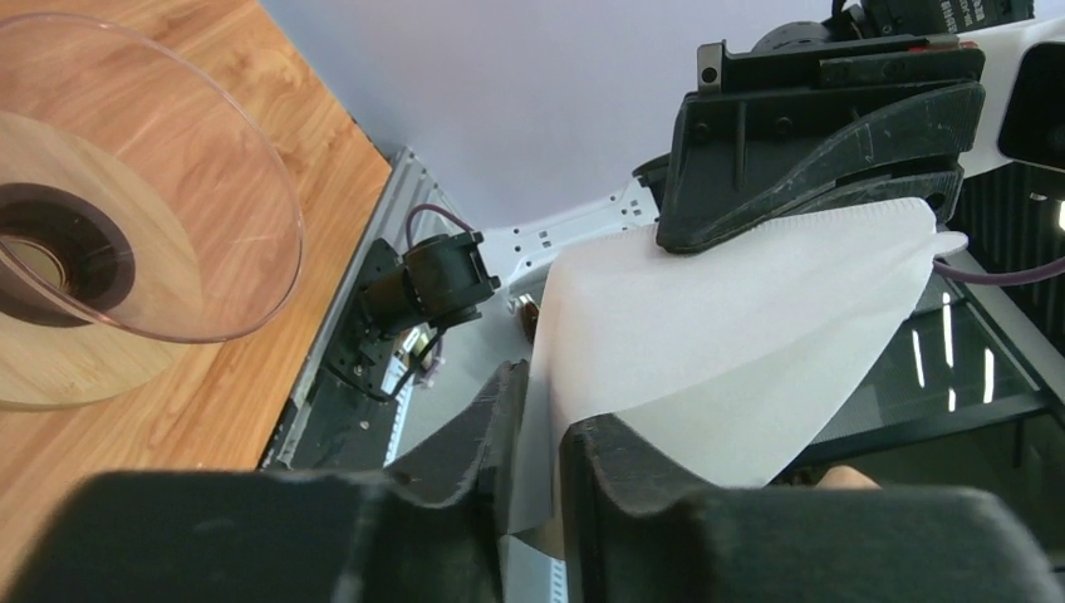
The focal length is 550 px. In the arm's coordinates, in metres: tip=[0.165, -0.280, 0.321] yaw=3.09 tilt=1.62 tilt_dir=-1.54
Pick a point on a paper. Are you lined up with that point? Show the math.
Paper: pixel (719, 344)
Going straight down, the gripper lands at: (537, 370)
Error right in the picture ≈ 0.008 m
Error up in the picture ≈ -0.006 m (as if seen from straight overhead; perspective puts the point's pixel above the landing spot)
Picture right, in the arm's axes = (cos(yaw), sin(yaw)) = (cos(3.09), sin(3.09)) = (-0.999, 0.052)
Picture up, in the arm's axes = (-sin(yaw), cos(yaw)) = (-0.052, -0.999)
Move = error right × picture right + error up × picture up = 0.008 × (-0.999, 0.052) + (-0.006) × (-0.052, -0.999) = (-0.008, 0.006) m
Target = tip + move = (0.165, -0.280) + (-0.008, 0.006) = (0.157, -0.274) m
Length of the move = √((-0.008)² + 0.006²) = 0.010 m
Lined up (within 0.02 m)? 0.010 < 0.02, so yes
